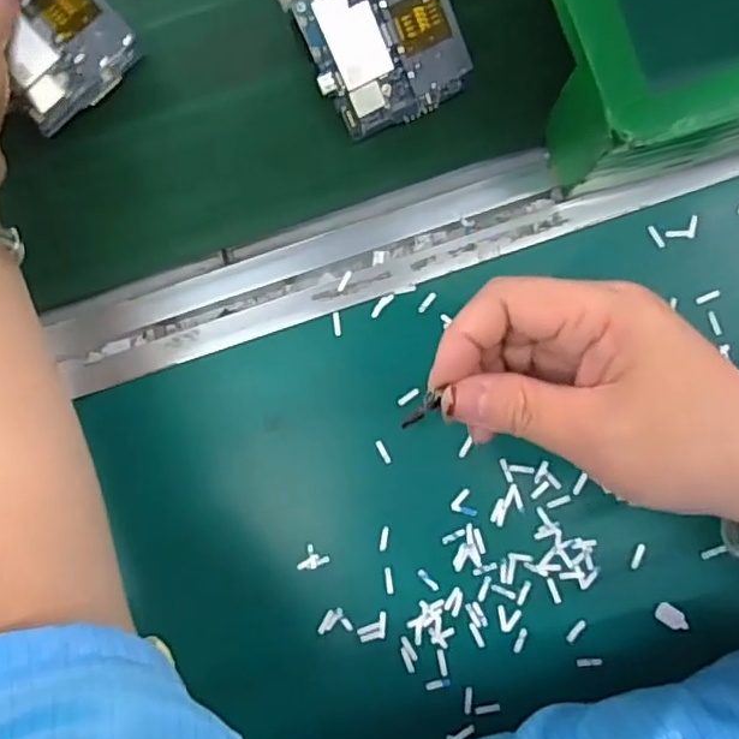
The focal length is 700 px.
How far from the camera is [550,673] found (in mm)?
338

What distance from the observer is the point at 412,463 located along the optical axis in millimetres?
344

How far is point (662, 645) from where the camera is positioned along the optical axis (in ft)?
1.116

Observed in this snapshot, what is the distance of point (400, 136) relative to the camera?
0.372m

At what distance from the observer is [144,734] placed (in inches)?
8.29

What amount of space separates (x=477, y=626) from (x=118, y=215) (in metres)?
0.272

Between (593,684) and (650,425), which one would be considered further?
(593,684)

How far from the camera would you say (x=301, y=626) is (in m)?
0.339

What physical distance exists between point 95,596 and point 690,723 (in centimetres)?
20.1

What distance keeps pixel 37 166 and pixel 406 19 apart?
19.8 cm

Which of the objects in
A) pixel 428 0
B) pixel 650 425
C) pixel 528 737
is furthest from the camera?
pixel 428 0

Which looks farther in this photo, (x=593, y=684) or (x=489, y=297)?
(x=593, y=684)

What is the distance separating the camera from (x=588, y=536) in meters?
0.343

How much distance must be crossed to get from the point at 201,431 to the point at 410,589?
126 millimetres

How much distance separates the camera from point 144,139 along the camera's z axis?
35.5 cm

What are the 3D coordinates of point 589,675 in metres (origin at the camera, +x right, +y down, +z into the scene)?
(0.100, 0.140, 0.337)

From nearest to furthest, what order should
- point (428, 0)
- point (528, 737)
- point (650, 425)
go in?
point (650, 425) < point (528, 737) < point (428, 0)

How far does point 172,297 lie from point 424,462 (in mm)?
154

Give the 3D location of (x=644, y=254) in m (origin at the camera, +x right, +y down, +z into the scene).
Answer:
(0.134, -0.057, 0.348)

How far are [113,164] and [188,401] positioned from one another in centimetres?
13.2

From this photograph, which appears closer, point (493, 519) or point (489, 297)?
point (489, 297)

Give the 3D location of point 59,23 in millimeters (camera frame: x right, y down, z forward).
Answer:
(-153, -171, 324)

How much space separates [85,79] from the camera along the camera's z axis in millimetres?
336
